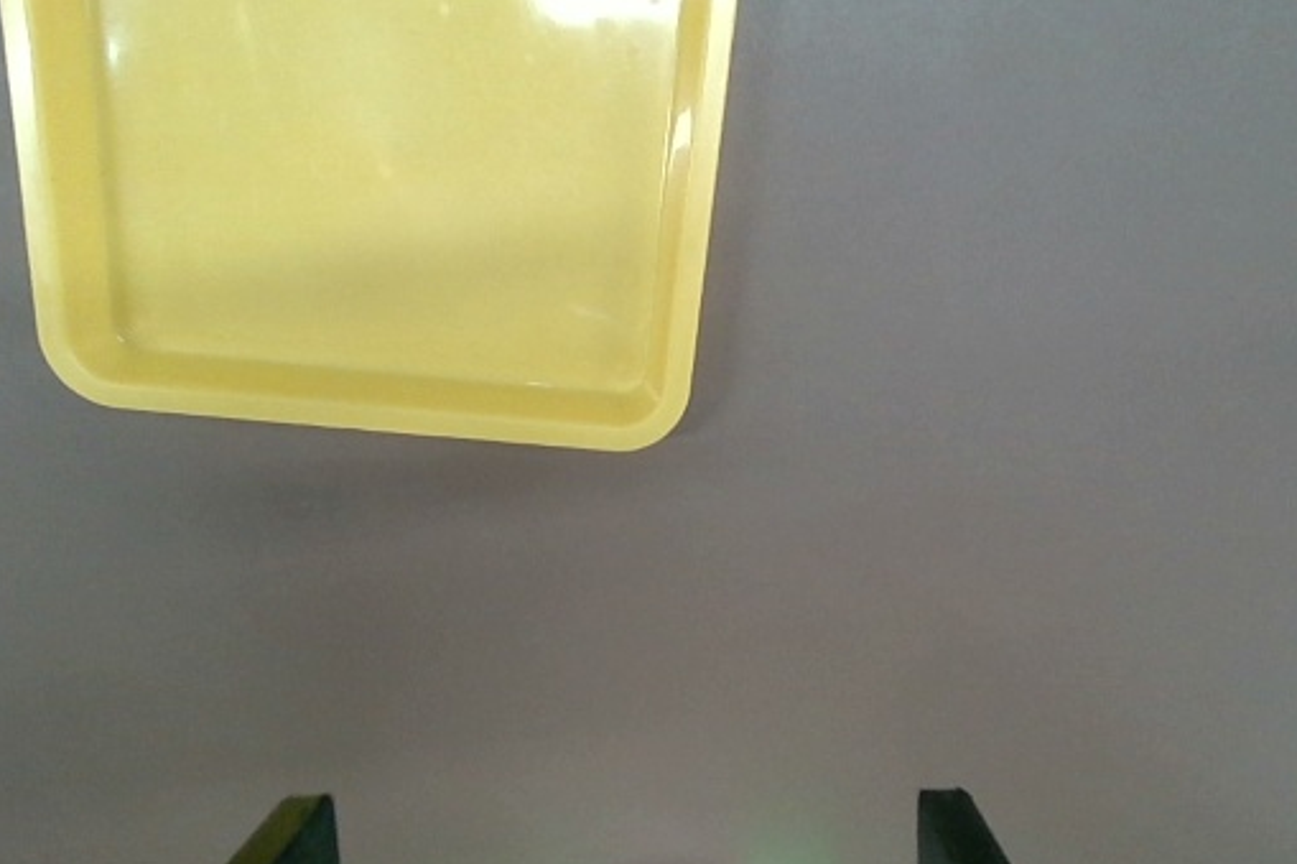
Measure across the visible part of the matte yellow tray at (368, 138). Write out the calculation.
Physical size ≈ 33.1 cm
Edges: (13, 107), (711, 190)
Size in the image = √((711 - 13)² + (190 - 107)²) = 703 px
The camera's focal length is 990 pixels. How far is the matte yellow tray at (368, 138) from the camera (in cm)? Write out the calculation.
Distance = focal length × physical size / size in the image = 990 × 33.1 / 703 = 46.6 cm
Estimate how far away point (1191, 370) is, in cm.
56.4
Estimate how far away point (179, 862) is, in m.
0.643
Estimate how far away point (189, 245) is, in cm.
51.3
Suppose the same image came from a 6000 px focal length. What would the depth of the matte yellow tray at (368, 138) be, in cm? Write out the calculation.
Distance = focal length × physical size / size in the image = 6000 × 33.1 / 703 = 282.5 cm
